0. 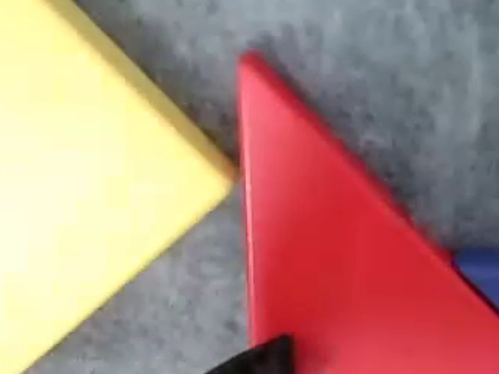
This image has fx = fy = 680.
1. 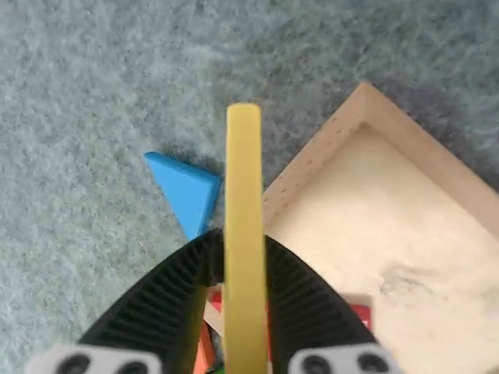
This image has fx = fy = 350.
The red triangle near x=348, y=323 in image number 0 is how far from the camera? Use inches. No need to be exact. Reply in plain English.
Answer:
The camera is 4 in from the red triangle near x=348, y=323 in image number 0.
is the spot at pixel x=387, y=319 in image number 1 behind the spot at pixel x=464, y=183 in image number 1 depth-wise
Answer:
Yes
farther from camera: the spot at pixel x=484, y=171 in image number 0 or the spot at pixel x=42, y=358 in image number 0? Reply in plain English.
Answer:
The spot at pixel x=42, y=358 in image number 0.
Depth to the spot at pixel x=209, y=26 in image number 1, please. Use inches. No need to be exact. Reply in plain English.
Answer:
Close to 5 in.
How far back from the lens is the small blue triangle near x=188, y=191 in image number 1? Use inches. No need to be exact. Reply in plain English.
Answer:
Approximately 6 in.
